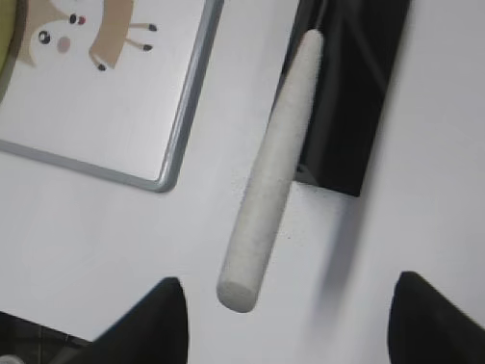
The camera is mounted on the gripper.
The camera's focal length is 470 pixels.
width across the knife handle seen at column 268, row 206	0.018 m.
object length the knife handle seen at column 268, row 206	0.130 m.
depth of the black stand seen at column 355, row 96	0.339 m.
